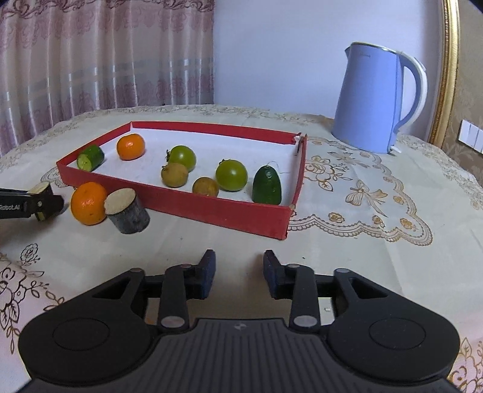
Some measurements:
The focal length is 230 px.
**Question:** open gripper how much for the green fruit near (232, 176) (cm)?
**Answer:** 3.4 cm

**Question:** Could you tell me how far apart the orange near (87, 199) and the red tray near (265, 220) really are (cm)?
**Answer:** 16.8 cm

